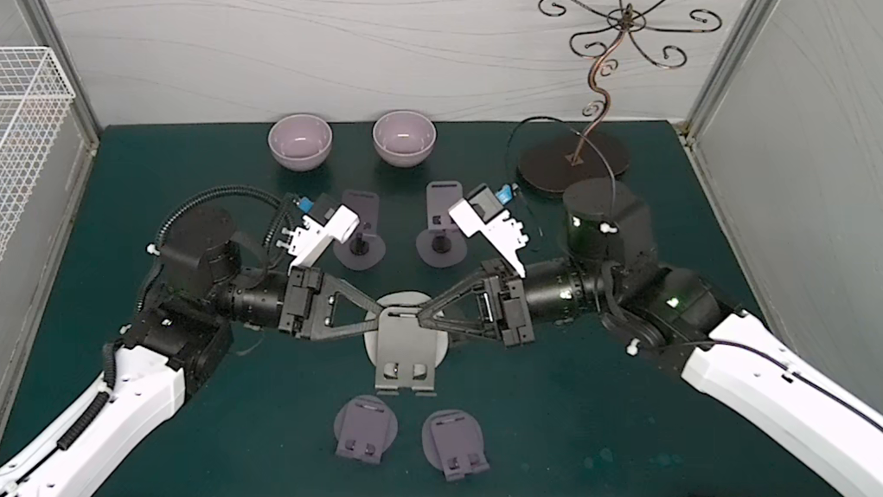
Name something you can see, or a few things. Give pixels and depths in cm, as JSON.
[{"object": "brown metal jewelry tree", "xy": [581, 158], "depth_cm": 116.6}]
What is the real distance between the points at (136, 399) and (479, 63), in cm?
87.0
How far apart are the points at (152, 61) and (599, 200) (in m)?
0.862
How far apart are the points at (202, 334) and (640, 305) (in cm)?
39.2
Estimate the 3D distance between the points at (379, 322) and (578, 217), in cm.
21.4
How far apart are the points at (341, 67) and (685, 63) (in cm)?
56.9
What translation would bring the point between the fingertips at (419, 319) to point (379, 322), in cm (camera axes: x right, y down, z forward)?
-3.9, 0.3, -0.4
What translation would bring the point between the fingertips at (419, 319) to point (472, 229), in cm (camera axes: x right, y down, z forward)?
4.9, -9.0, -2.2
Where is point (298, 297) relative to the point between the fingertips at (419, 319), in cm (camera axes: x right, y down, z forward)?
-11.6, -2.5, -2.4
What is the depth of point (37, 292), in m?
1.068
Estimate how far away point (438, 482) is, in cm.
82.5
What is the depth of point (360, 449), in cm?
83.8
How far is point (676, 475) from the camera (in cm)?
83.3
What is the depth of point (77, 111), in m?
1.192
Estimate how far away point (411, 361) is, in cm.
62.6
